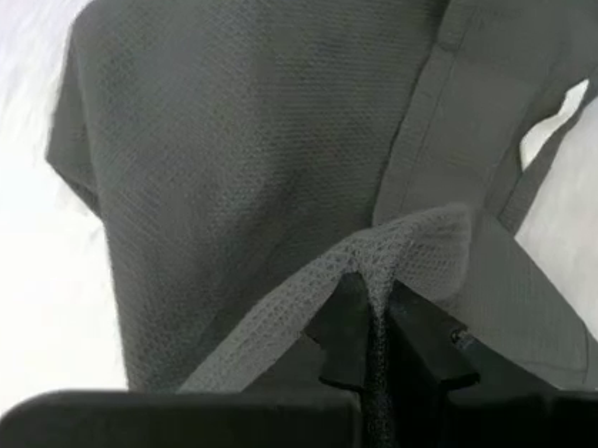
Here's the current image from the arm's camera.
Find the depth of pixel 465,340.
about 7.1 cm
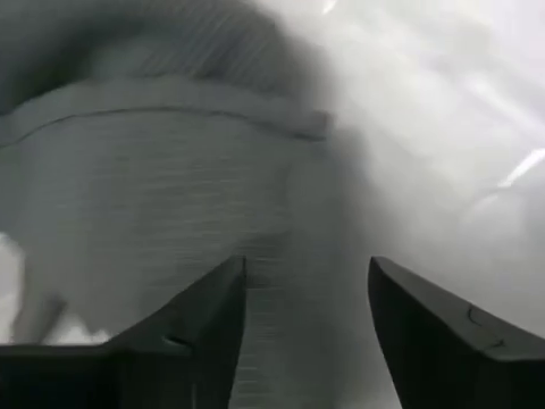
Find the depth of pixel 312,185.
about 16.0 cm
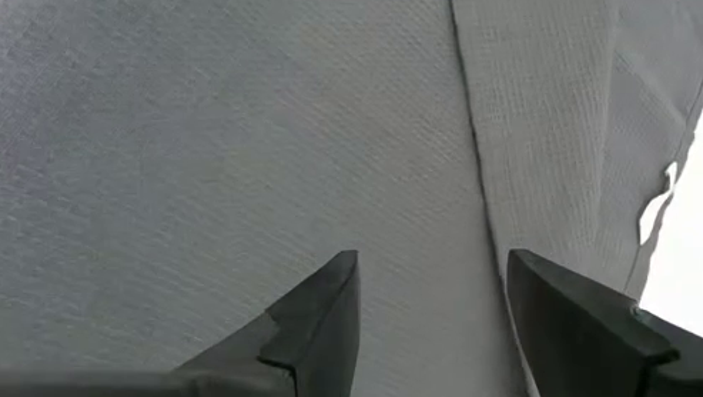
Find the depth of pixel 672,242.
about 31.0 cm
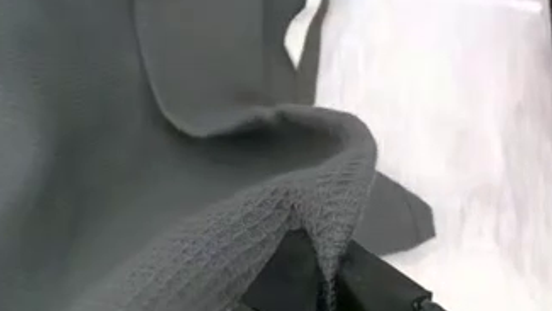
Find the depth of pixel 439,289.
about 34.4 cm
